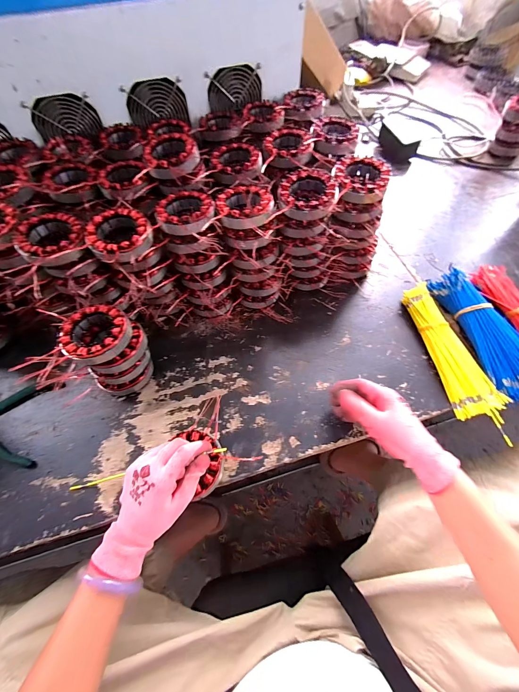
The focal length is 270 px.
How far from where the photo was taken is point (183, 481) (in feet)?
1.059

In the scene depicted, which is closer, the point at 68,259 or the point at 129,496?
the point at 129,496

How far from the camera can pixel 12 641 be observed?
328 millimetres

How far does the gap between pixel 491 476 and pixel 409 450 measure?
26.6 centimetres

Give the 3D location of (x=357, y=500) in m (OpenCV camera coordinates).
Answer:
(0.298, 0.467, 0.831)

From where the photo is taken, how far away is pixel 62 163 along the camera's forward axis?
1.553 ft

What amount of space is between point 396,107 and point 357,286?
2.737 ft

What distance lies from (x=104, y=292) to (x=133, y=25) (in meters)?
0.439

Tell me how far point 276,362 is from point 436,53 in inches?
58.10

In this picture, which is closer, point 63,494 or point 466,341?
point 63,494

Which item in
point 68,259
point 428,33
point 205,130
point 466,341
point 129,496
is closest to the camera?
point 129,496

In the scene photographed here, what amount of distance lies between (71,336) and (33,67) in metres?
0.462

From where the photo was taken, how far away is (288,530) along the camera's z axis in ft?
2.712

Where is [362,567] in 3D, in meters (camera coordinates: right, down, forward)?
(0.155, 0.333, 0.411)

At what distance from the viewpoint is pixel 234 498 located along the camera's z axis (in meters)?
0.876

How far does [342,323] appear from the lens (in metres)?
0.514

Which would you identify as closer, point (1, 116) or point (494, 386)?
point (494, 386)

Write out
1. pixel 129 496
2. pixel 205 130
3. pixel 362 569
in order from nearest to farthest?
pixel 129 496 < pixel 362 569 < pixel 205 130

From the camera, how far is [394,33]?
1.141m

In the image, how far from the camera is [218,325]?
517 millimetres

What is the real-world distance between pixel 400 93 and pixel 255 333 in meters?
1.093

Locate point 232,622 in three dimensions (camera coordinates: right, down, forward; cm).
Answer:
(-3.8, 39.0, 38.7)

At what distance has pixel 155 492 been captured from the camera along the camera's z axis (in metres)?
0.301
